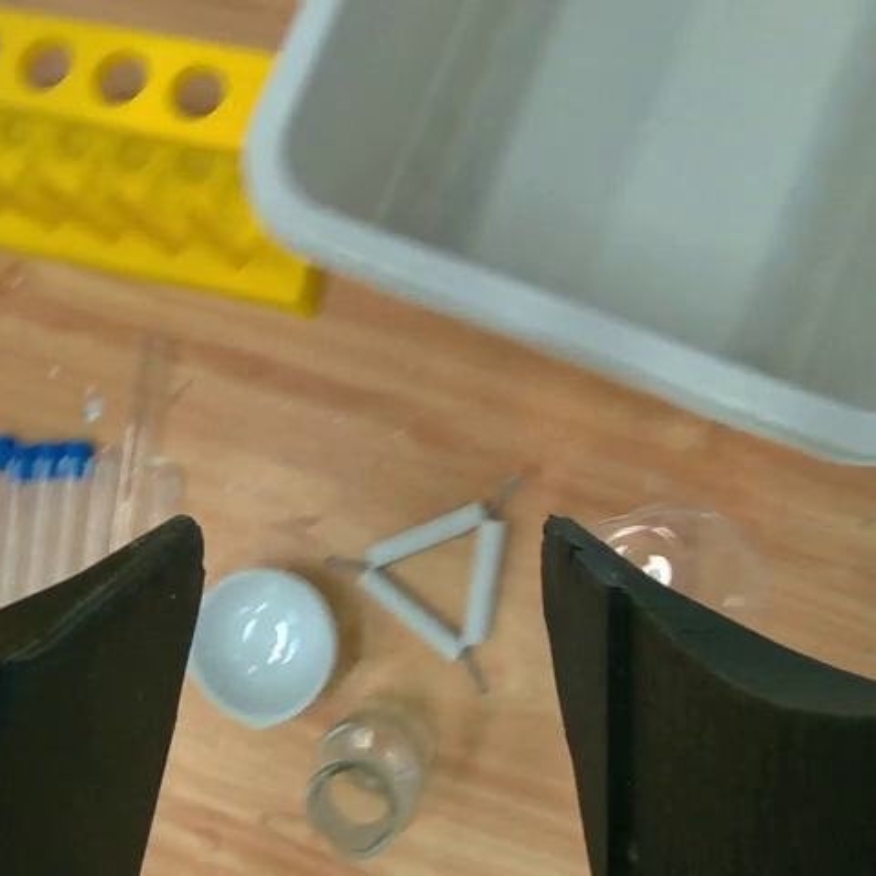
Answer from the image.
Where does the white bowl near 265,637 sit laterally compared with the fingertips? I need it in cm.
left by 5.4 cm

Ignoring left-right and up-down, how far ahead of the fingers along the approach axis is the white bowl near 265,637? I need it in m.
0.072 m

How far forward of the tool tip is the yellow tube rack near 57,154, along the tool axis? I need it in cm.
23.9 cm

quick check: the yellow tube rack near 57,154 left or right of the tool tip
left

